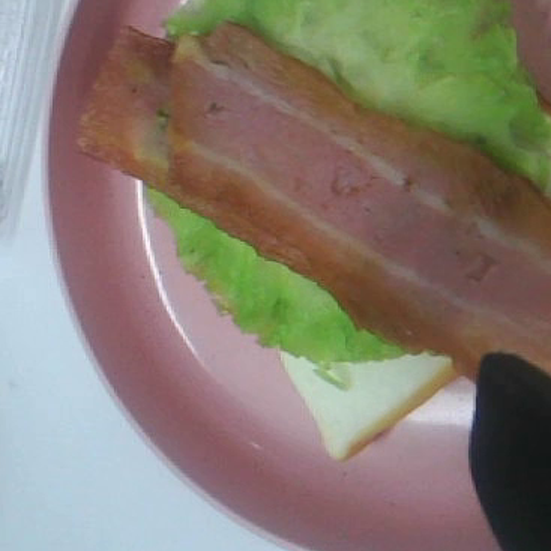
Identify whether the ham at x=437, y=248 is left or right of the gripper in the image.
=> right
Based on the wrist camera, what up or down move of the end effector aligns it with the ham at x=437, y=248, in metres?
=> up 0.004 metres
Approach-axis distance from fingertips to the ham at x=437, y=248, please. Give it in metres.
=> 0.062 metres
